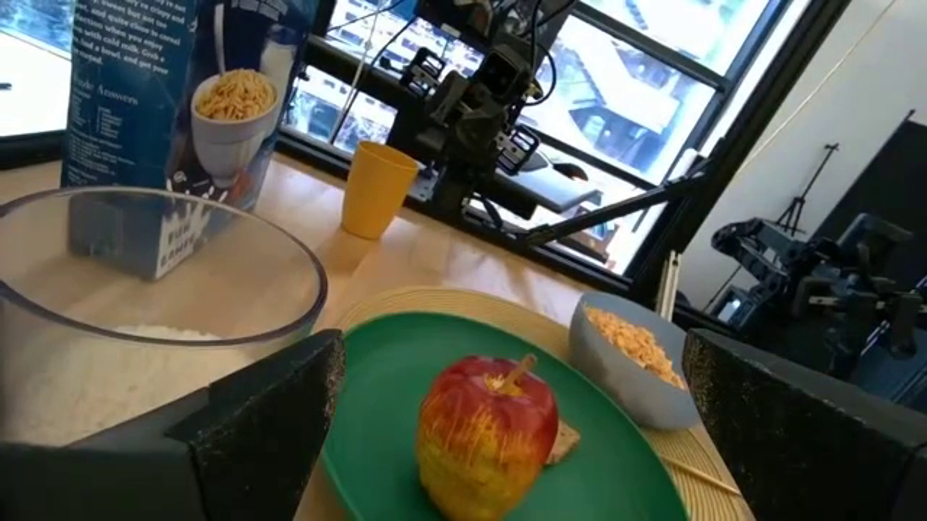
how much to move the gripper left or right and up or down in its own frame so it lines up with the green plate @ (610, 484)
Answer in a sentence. It's 9.6 centimetres right and 21.7 centimetres down.
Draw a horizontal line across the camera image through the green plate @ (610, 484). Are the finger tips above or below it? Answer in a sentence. The finger tips appear above the green plate @ (610, 484) in the camera image.
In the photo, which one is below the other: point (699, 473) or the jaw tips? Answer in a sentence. Point (699, 473) appears below the jaw tips in the photo.
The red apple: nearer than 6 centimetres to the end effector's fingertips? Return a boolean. false
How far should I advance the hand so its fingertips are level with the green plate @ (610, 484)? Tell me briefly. Approx. 17.5 centimetres.
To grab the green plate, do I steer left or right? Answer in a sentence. Pretty sure it's right.
